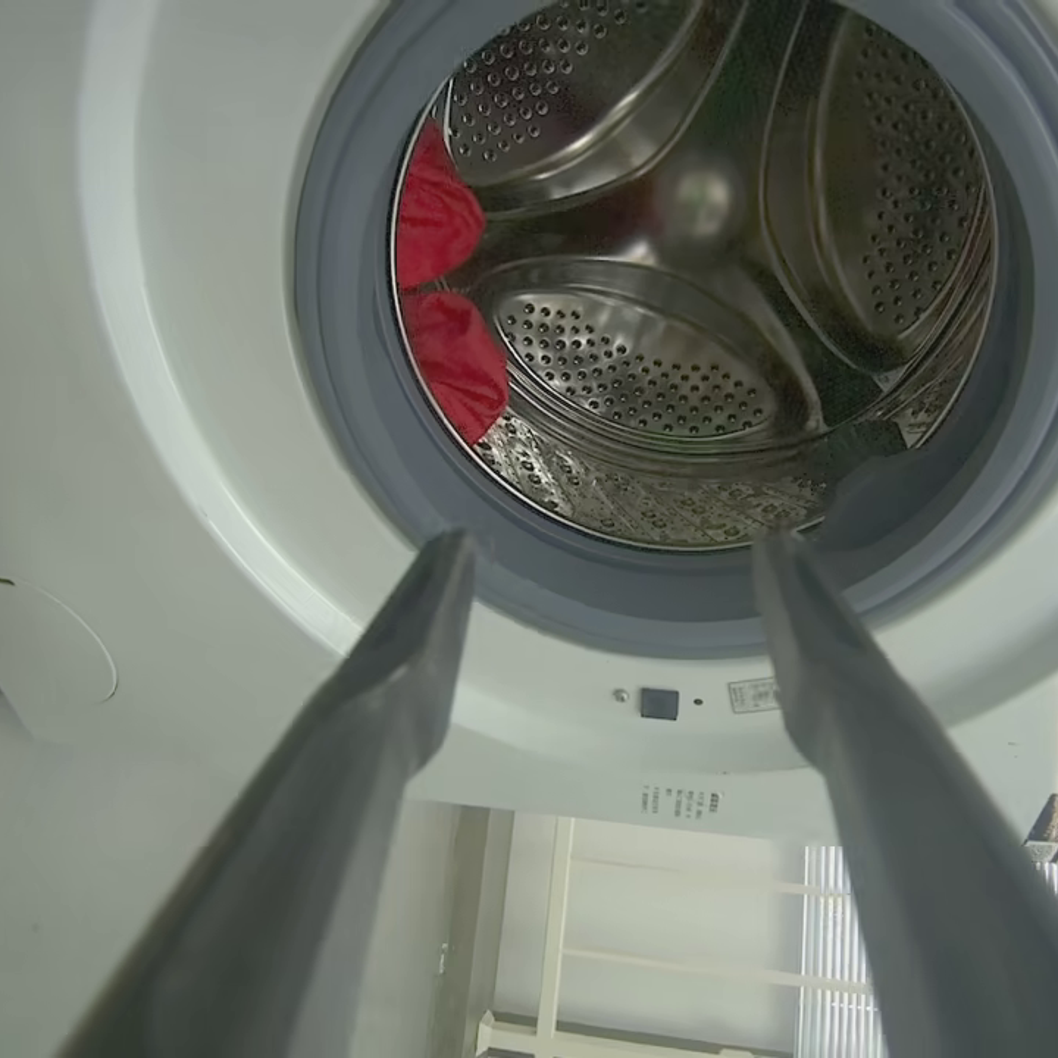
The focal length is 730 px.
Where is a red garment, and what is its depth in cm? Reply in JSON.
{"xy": [451, 343], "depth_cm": 46.3}
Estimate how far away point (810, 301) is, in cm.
66.6
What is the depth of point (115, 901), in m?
0.63
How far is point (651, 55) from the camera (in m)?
0.59
